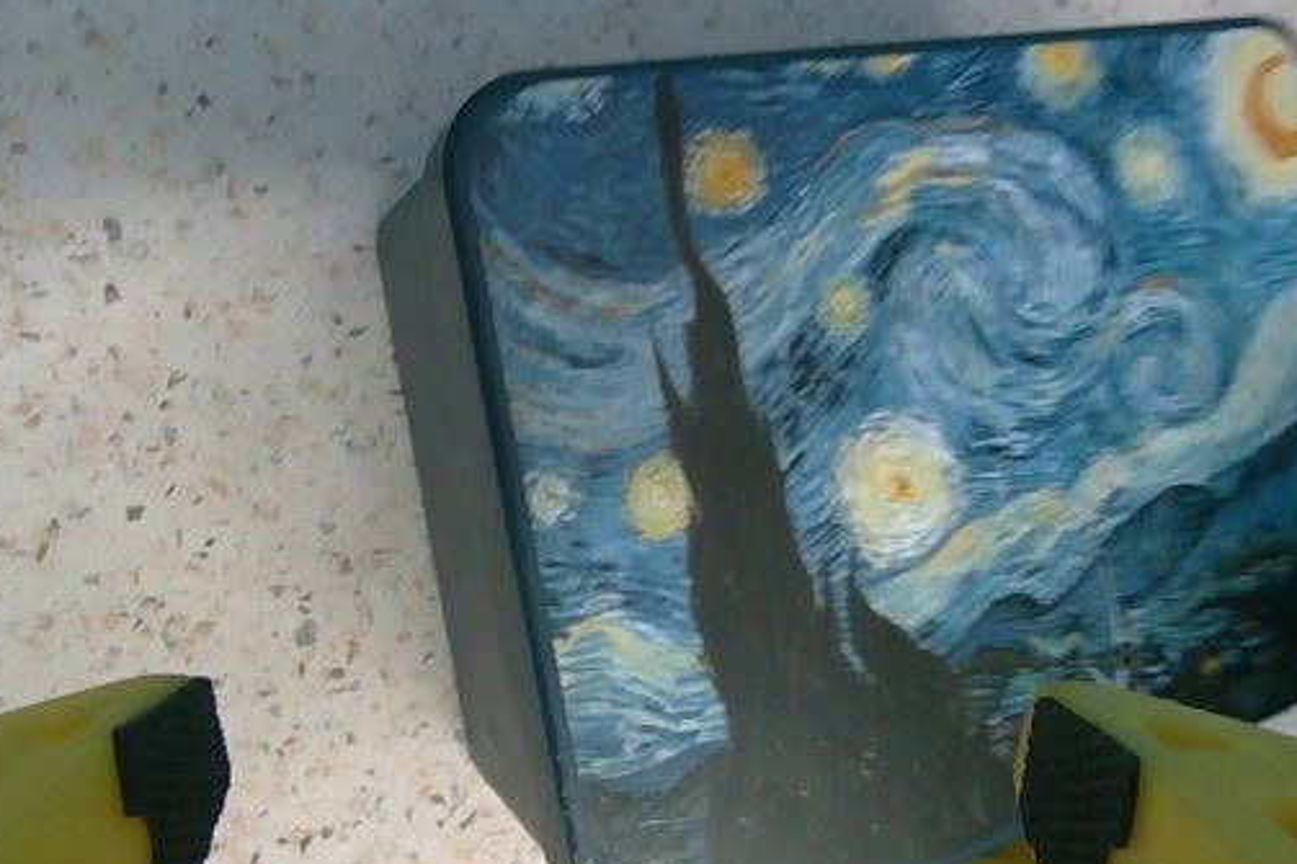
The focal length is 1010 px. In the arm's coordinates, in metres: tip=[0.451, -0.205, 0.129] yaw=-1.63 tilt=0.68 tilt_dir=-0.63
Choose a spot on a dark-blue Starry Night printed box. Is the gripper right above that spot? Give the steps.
Dark-blue Starry Night printed box: at (888, 444)
Where the gripper would land: (385, 580)
Offset right in the picture ≈ 0.062 m
Offset up in the picture ≈ 0.027 m
Picture right, in the arm's axes = (cos(yaw), sin(yaw)) = (cos(-1.63), sin(-1.63)) = (-0.059, -0.998)
Picture up, in the arm's axes = (-sin(yaw), cos(yaw)) = (0.998, -0.059)
Move = offset right × picture right + offset up × picture up = 0.062 × (-0.059, -0.998) + 0.027 × (0.998, -0.059) = (0.023, -0.063) m
Target = tip + move = (0.451, -0.205) + (0.023, -0.063) = (0.474, -0.268) m
Length of the move = √(0.023² + (-0.063)²) = 0.067 m
Lined up (within 0.02 m)? 0.067 ≥ 0.02, so no
